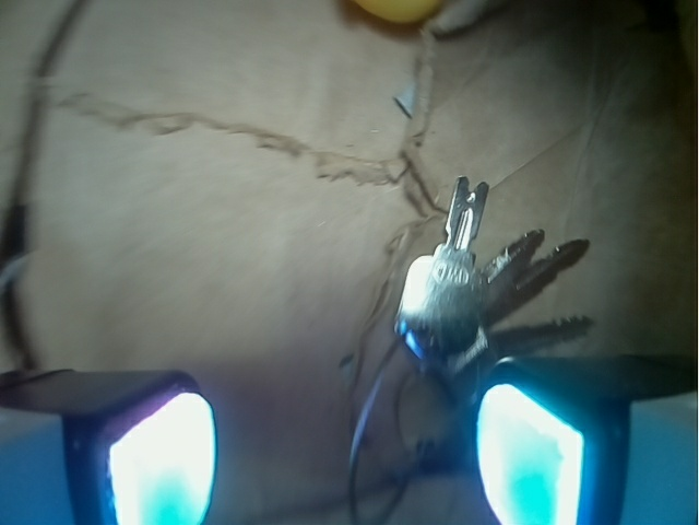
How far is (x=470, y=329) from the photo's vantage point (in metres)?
0.101

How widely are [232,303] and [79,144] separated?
5.9 cm

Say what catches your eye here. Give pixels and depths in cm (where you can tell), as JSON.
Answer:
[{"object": "silver keys", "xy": [473, 299], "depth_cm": 10.2}, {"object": "thin wire ring", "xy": [378, 438]}]

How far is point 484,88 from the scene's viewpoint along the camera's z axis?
0.099 m

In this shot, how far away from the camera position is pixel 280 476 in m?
0.105

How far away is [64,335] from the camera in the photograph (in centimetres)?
9.4

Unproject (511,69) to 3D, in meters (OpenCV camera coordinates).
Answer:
(0.051, -0.056, 0.098)

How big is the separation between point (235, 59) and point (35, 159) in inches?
2.37

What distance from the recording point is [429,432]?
10.5 centimetres

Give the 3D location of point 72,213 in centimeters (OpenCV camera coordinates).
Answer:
(-7.0, -1.5, 9.3)

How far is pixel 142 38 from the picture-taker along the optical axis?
0.092m

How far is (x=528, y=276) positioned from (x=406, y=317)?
0.124 ft

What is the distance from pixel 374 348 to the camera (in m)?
0.104

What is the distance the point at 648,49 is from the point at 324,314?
0.380 feet

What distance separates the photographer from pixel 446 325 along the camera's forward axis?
10.1cm
